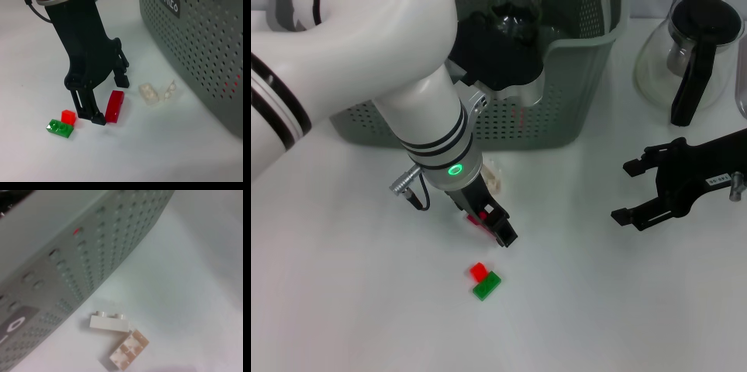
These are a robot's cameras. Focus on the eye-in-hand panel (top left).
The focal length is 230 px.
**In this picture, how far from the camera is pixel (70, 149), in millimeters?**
I'd estimate 288mm.

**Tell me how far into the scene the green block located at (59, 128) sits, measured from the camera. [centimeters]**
Somewhere near 29.7cm.

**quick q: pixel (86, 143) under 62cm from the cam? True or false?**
true

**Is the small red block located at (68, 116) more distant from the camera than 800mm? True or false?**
false

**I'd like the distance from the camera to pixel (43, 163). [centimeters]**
It's about 28.2cm away.

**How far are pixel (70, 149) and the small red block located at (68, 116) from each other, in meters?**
approx 0.044m

